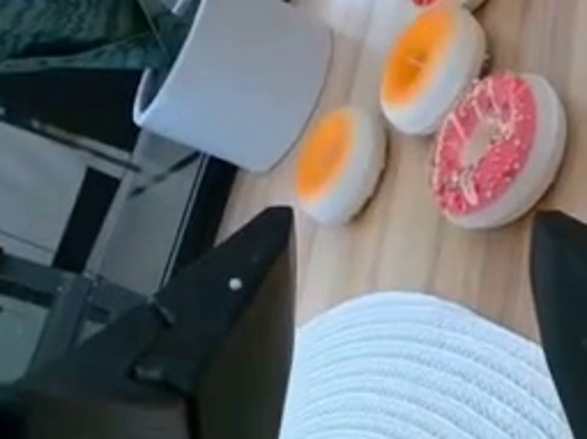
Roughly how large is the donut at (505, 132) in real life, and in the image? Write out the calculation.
Physical span ≈ 4.5 cm
Edge pixels: (498, 74), (498, 226)
Span in the image = 226 - 74 = 152 px
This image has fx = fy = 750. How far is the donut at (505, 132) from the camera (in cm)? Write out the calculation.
Distance = focal length × physical span / span in the image = 750 × 4.5 / 152 = 22.2 cm
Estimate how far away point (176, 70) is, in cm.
36.2
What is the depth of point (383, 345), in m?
0.243
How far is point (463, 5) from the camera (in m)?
0.276
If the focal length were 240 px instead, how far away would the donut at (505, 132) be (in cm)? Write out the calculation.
Distance = focal length × physical span / span in the image = 240 × 4.5 / 152 = 7.1 cm
